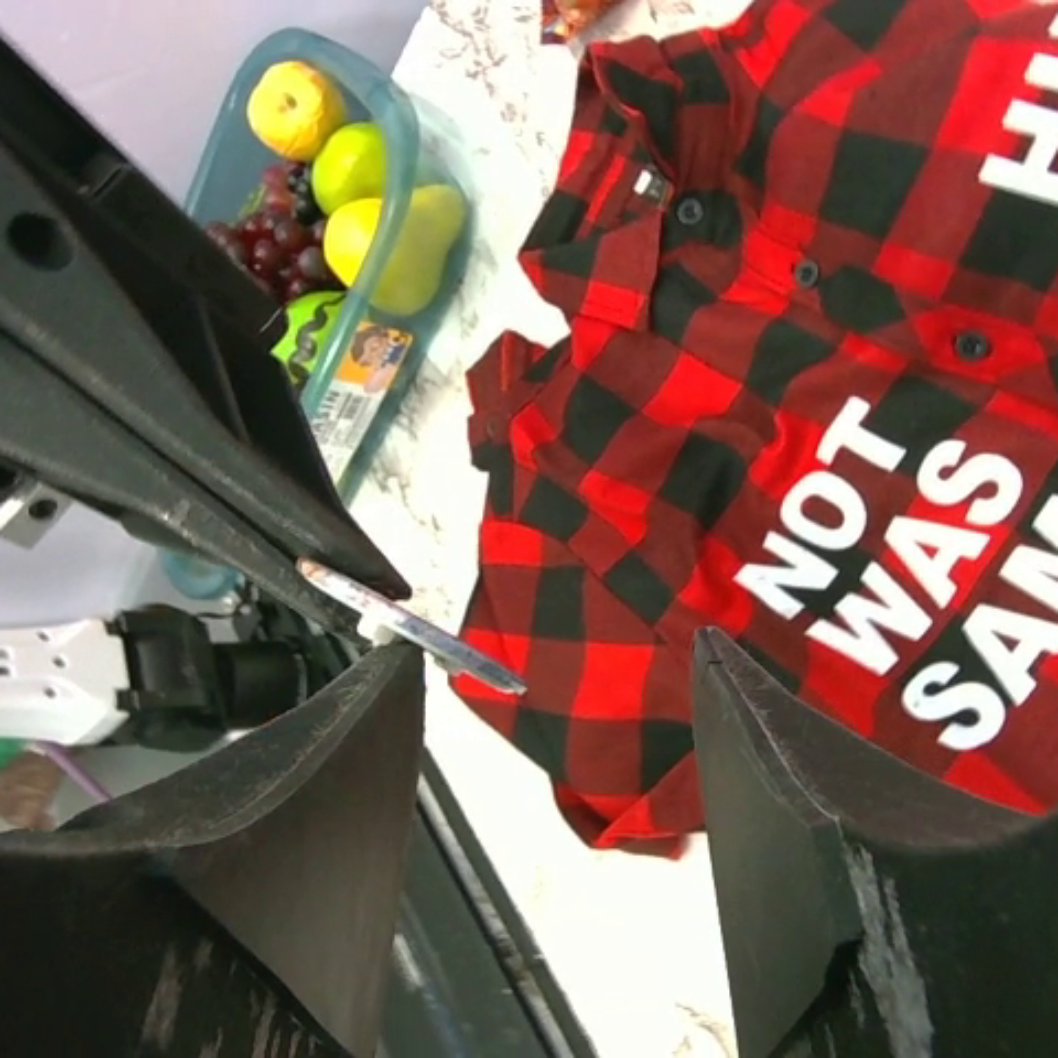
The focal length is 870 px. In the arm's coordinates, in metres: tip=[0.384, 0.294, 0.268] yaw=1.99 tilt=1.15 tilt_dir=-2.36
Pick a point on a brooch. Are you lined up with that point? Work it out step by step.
Brooch: at (408, 627)
Spot straight below the gripper: (962, 650)
Gap right in the picture ≈ -0.017 m
Gap up in the picture ≈ 0.003 m
Picture right, in the arm's axes = (cos(yaw), sin(yaw)) = (cos(1.99), sin(1.99)) = (-0.407, 0.913)
Picture up, in the arm's axes = (-sin(yaw), cos(yaw)) = (-0.913, -0.407)
Move = gap right * picture right + gap up * picture up = -0.017 * (-0.407, 0.913) + 0.003 * (-0.913, -0.407) = (0.004, -0.017) m
Target = tip + move = (0.384, 0.294) + (0.004, -0.017) = (0.388, 0.277) m
Distance to move = sqrt(0.004^2 + (-0.017)^2) = 0.017 m
Lined up (within 0.02 m)? 0.017 < 0.02, so yes
